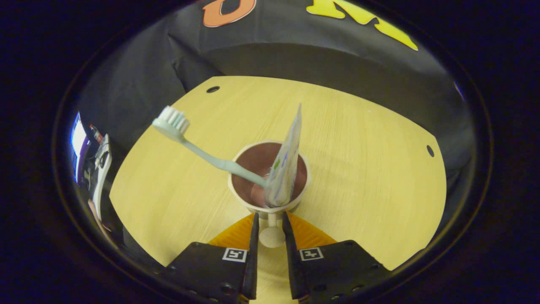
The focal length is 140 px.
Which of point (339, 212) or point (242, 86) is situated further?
point (242, 86)

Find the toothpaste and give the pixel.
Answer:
[284,169]

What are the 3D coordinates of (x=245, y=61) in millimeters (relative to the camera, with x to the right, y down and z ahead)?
(-97, -402, 388)

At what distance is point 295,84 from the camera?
1.345 ft

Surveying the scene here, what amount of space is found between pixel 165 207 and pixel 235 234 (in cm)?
22.8

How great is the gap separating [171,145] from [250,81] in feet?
1.25

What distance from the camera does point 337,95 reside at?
0.36 m

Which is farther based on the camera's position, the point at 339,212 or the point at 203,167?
the point at 203,167

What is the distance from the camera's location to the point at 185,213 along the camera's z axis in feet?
0.64

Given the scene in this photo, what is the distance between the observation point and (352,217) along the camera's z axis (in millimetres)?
172

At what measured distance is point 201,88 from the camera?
0.47 meters

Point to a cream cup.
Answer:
(271, 236)

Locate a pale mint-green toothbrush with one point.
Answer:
[198, 150]

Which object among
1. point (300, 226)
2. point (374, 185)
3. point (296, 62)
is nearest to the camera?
point (300, 226)

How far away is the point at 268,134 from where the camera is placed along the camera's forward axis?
0.29 m

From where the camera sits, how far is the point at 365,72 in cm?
25.0

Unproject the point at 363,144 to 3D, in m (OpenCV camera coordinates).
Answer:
(0.204, -0.029, 0.250)

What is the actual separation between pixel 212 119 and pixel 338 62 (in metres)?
0.42

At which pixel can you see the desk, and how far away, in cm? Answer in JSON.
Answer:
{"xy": [363, 169], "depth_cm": 21.8}

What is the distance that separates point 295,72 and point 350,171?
405 mm

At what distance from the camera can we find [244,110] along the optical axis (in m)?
0.34
